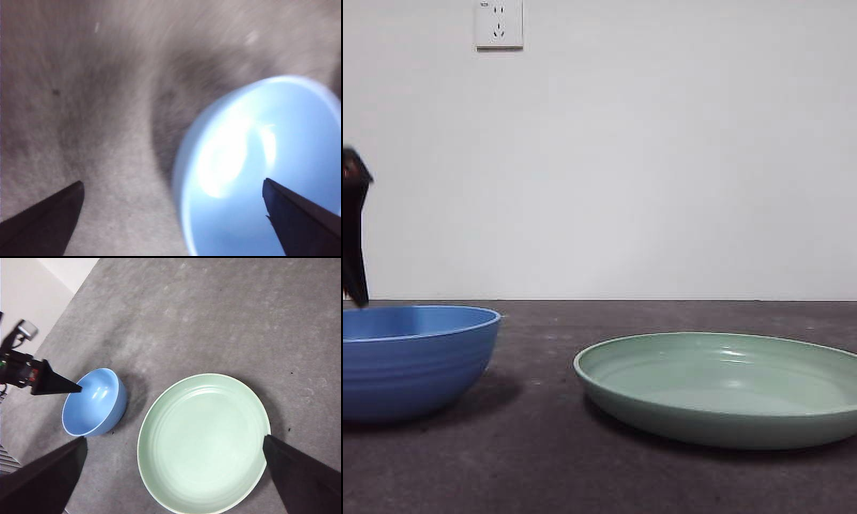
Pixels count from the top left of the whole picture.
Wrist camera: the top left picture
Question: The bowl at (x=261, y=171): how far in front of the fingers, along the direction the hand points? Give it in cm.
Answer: 7.3

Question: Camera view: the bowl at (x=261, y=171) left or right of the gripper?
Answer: right

